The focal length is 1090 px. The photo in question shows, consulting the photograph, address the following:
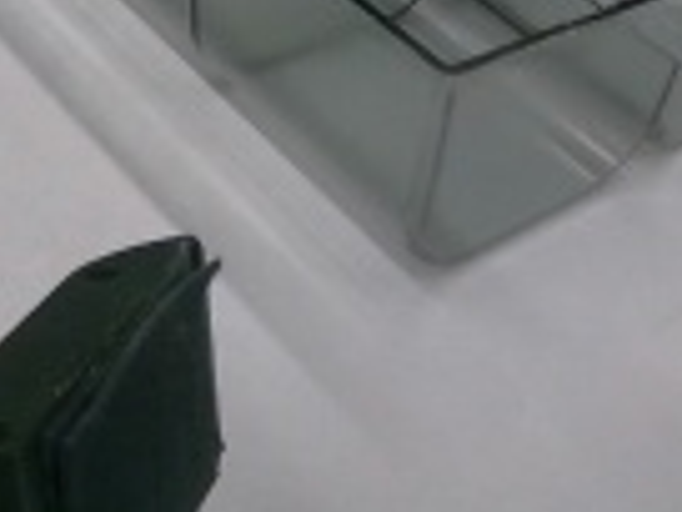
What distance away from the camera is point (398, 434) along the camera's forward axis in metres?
0.159

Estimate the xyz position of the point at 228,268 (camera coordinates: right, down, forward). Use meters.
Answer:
(-0.017, 0.002, 0.179)

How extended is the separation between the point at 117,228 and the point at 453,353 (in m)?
0.058

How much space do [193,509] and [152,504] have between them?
0.010m

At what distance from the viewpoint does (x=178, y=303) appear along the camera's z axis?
0.288 feet

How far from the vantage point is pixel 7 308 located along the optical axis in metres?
0.169

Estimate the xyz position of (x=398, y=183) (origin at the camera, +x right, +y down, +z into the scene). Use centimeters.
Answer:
(0.9, -1.1, 16.8)

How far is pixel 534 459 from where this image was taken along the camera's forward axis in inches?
6.21

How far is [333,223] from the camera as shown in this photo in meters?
0.188

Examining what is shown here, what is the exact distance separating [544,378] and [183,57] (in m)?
0.095

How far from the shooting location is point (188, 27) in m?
0.204

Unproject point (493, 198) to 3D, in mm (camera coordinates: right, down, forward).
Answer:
(25, -9, 176)

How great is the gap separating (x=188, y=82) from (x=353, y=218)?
0.047 metres

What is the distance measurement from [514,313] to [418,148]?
0.117ft

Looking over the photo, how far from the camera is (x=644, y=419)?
0.164 metres

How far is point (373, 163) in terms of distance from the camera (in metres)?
0.172

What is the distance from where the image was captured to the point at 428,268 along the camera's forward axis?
183 millimetres
